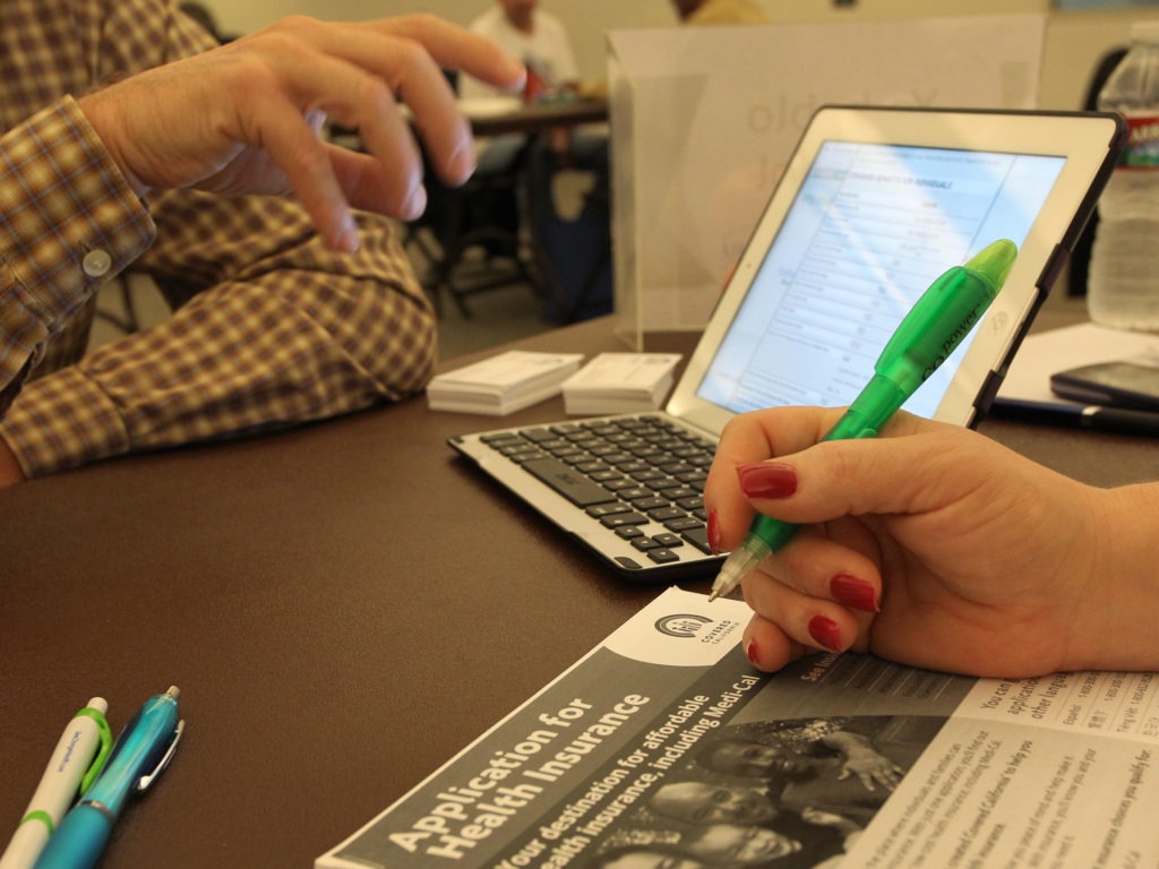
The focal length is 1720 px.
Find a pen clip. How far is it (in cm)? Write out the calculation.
Pixel: (102, 750)
Endpoints: (84, 794), (100, 711)
Span in pixels = sqrt((100 - 84)^2 + (794 - 711)^2) = 85 px
Physical span: about 2.9 cm
Distance = focal length * physical span / span in pixels = 1720 * 2.9 / 85 = 58.7 cm
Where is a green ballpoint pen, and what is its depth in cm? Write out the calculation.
Pixel: (892, 378)
Endpoints: (712, 596), (1007, 242)
Span in pixels = sqrt((1007 - 712)^2 + (596 - 242)^2) = 461 px
Physical span: about 15.9 cm
Distance = focal length * physical span / span in pixels = 1720 * 15.9 / 461 = 59.3 cm
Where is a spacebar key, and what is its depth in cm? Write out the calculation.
Pixel: (568, 482)
Endpoints: (525, 462), (615, 499)
Span in pixels = sqrt((615 - 525)^2 + (499 - 462)^2) = 97 px
Physical span: about 4.3 cm
Distance = focal length * physical span / span in pixels = 1720 * 4.3 / 97 = 76.2 cm
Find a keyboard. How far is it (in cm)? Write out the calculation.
Pixel: (616, 485)
Endpoints: (453, 439), (706, 527)
Span in pixels = sqrt((706 - 453)^2 + (527 - 439)^2) = 268 px
Physical span: about 11.7 cm
Distance = focal length * physical span / span in pixels = 1720 * 11.7 / 268 = 75.1 cm
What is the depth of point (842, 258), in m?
0.784
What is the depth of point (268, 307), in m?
0.929
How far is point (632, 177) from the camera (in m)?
1.043
